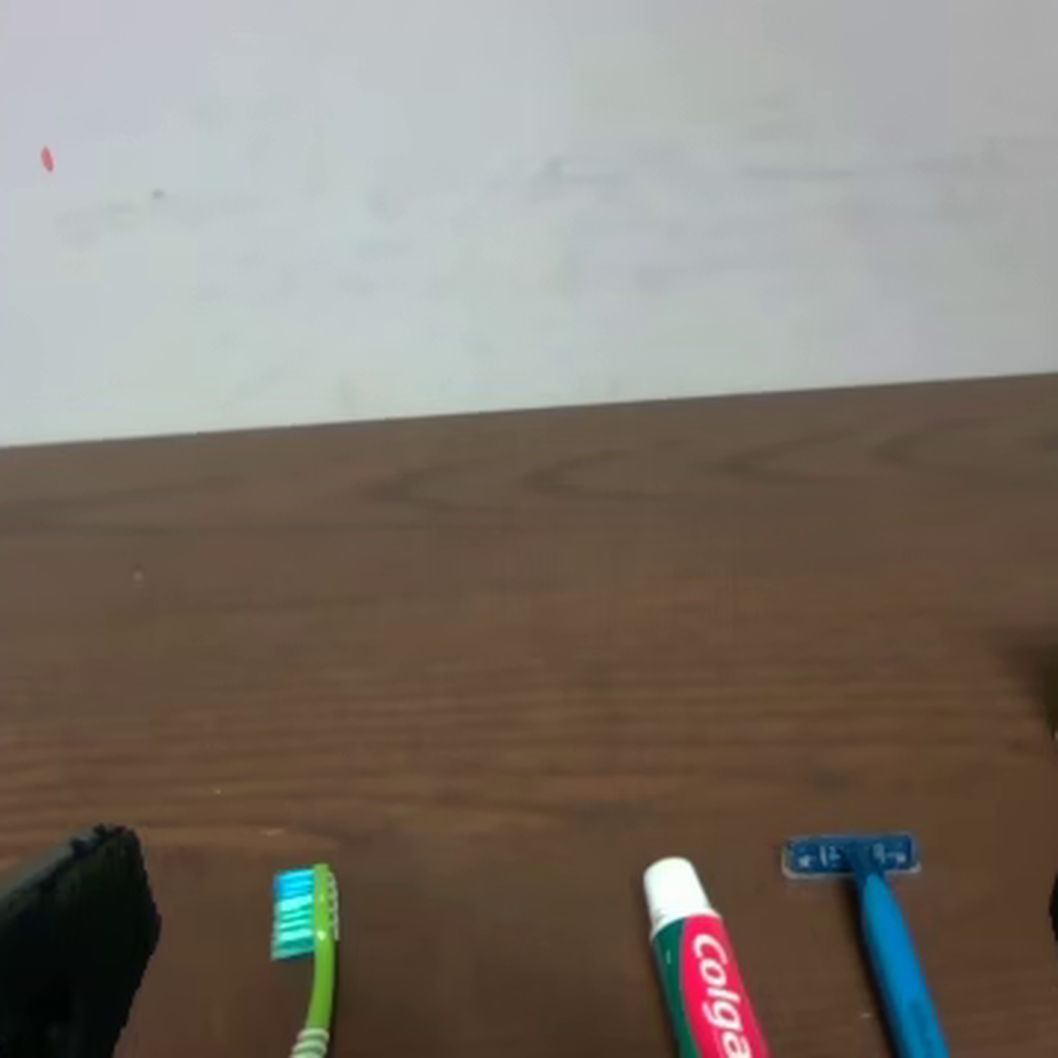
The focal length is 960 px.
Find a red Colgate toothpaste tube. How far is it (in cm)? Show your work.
Pixel: (686, 980)
Opposite edges: (658, 978), (733, 951)
Span in the image = sqrt((733 - 658)**2 + (978 - 951)**2) = 80 px
Physical span ~ 2.2 cm
Distance from the camera = focal length * physical span / span in the image = 960 * 2.2 / 80 = 26.4 cm
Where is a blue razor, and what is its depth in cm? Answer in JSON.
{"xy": [862, 856], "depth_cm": 29.3}
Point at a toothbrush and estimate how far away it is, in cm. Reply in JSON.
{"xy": [301, 886], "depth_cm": 29.4}
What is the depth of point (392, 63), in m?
0.495
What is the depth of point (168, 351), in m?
0.557
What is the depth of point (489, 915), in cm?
29.1
